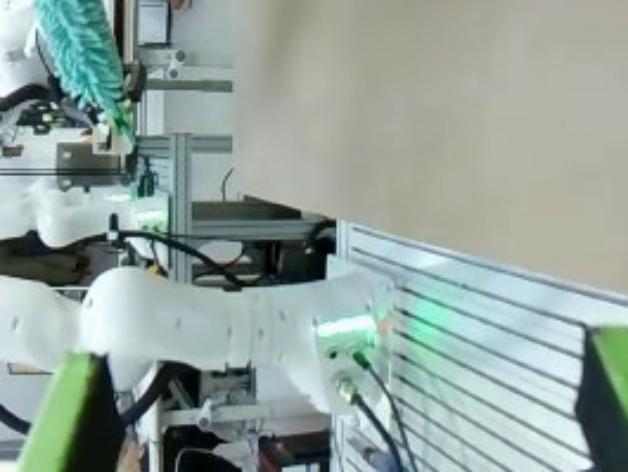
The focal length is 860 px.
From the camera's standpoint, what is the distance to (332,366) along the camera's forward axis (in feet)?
3.682

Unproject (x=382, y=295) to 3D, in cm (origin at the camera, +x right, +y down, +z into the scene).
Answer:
(9.0, 7.9, 112.5)

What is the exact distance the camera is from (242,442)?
2822 millimetres

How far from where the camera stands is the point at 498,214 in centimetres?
61.4

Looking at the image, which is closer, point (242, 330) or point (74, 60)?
point (74, 60)

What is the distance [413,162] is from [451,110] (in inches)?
3.25

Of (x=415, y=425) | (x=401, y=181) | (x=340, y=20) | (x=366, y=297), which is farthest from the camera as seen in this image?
(x=366, y=297)

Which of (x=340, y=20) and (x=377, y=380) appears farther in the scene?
(x=377, y=380)

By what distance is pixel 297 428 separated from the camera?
267.9 centimetres

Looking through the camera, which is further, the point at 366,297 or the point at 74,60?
the point at 366,297

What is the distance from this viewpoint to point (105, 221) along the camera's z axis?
2633 mm

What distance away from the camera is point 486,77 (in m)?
0.620

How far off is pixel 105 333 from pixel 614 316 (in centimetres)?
62.7

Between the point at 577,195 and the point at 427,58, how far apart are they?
0.764 ft

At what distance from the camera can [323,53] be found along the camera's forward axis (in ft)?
3.087

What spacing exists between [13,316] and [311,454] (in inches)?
59.82

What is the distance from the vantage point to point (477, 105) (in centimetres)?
63.7

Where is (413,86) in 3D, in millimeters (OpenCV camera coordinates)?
(87, -130, 736)

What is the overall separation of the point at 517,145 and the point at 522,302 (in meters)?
0.283

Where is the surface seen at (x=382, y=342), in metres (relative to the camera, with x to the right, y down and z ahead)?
(0.090, 0.142, 1.124)

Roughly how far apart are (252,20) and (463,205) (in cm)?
63.5

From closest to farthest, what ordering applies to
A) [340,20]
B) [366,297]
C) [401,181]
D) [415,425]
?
[401,181], [340,20], [415,425], [366,297]

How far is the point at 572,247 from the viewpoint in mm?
533
